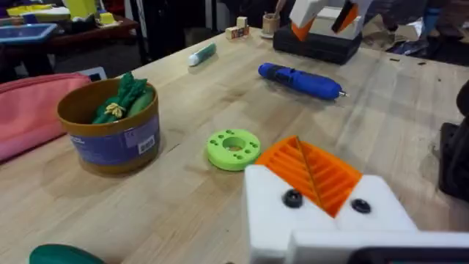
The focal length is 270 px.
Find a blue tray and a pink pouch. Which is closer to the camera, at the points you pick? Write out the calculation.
Blue tray: at (31, 33), depth ≈ 121.6 cm
Pink pouch: at (31, 95), depth ≈ 44.6 cm
Depths: 44.6 < 121.6
Answer: pink pouch
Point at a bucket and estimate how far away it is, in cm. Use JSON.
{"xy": [116, 145], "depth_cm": 35.8}
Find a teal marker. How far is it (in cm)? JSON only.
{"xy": [207, 51], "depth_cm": 78.2}
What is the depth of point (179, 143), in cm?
46.3
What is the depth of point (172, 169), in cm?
41.2
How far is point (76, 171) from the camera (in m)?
0.41
